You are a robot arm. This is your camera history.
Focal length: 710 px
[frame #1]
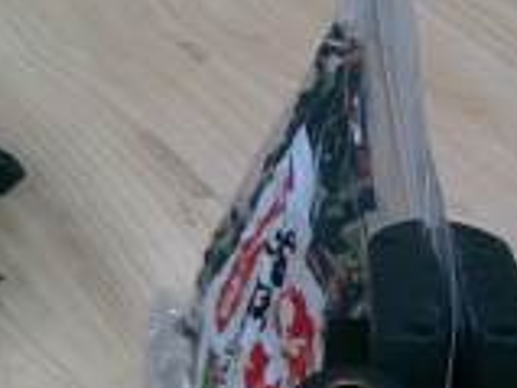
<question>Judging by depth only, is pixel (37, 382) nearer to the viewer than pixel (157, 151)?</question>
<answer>yes</answer>
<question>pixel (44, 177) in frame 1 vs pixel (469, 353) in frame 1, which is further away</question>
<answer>pixel (44, 177) in frame 1</answer>
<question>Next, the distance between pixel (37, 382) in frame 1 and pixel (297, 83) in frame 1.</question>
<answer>22.0 centimetres</answer>
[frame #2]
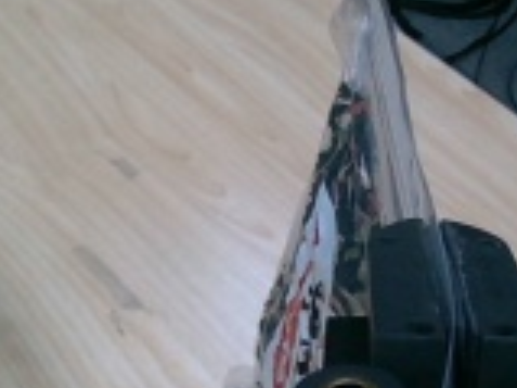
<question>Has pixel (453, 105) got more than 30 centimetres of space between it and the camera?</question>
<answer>yes</answer>
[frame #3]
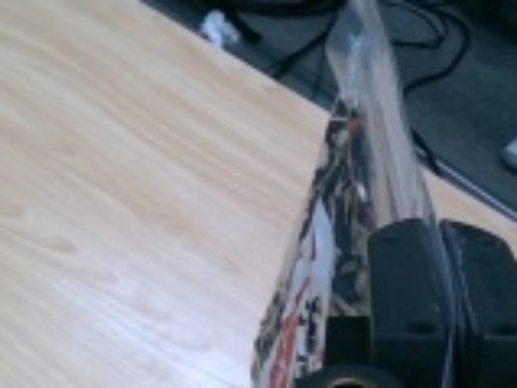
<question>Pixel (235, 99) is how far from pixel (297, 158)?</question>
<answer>8.1 centimetres</answer>
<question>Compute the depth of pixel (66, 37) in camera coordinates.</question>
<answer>63.9 centimetres</answer>
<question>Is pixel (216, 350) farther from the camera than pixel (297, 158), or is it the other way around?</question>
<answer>pixel (297, 158)</answer>
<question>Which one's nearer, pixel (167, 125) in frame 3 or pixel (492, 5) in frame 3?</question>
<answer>pixel (167, 125) in frame 3</answer>
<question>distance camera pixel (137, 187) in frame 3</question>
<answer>53.2 centimetres</answer>
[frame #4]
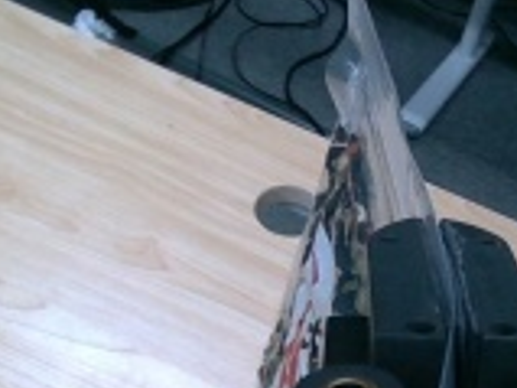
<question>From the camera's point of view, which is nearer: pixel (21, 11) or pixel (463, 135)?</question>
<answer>pixel (21, 11)</answer>
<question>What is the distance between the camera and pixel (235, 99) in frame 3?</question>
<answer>60.4 centimetres</answer>
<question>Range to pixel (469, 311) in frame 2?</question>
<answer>8.3 centimetres</answer>
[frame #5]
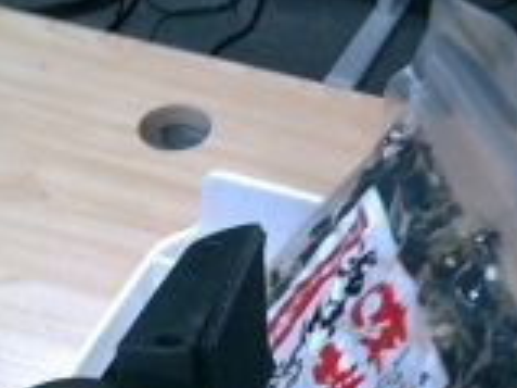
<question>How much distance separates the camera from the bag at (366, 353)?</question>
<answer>21.5 centimetres</answer>
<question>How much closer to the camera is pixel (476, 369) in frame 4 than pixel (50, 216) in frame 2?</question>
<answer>40.7 centimetres</answer>
